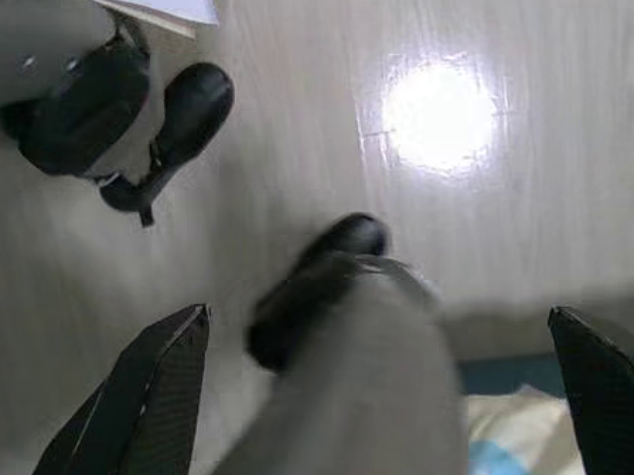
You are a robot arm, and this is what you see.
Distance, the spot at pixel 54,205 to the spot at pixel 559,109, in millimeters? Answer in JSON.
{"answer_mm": 561}

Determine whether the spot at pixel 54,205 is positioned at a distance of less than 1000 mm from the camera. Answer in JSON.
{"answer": true}

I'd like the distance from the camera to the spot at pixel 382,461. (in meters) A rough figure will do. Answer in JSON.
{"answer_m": 0.16}

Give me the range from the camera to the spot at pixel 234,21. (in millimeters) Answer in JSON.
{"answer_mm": 603}

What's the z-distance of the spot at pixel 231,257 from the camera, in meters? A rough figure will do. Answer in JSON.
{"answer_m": 0.64}

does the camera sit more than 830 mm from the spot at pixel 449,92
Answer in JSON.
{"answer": false}

